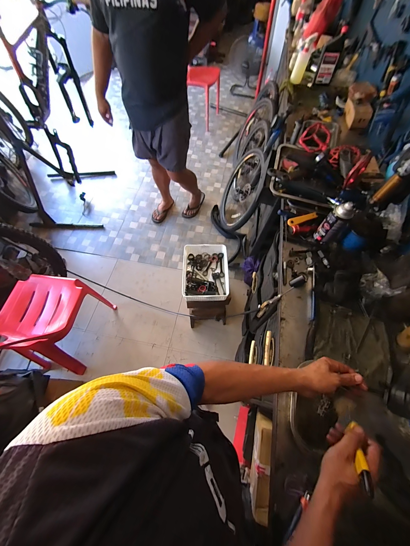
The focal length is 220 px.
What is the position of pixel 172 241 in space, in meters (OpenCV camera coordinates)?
(-0.281, -0.274, 1.897)

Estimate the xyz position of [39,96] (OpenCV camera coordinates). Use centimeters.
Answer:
(-109.4, -116.6, 142.8)

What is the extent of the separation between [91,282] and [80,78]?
175.2cm

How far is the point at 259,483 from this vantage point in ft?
2.454

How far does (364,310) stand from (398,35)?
132.9 centimetres

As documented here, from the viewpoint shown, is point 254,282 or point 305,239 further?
point 254,282

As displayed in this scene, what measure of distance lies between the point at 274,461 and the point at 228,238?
1.551 metres

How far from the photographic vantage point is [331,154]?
883 millimetres

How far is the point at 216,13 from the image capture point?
1.041 metres

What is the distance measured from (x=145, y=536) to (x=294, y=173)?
0.984 meters

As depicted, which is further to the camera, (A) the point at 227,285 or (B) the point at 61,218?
(B) the point at 61,218

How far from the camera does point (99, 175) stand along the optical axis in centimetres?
225.9

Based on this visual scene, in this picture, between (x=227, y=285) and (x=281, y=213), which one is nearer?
(x=281, y=213)

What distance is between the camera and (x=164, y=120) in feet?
4.112

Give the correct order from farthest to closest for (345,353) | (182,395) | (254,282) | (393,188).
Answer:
(254,282), (345,353), (393,188), (182,395)

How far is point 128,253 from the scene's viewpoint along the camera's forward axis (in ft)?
5.991

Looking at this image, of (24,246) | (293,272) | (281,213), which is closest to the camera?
(293,272)

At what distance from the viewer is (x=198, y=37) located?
43.05 inches

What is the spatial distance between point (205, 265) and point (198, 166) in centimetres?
157.3

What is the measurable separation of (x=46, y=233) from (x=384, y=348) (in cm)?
239.9

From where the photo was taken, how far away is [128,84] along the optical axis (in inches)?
44.61

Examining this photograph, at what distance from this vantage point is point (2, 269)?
1337 mm

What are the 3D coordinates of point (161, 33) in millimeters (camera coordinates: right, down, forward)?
(-197, -1090, 980)
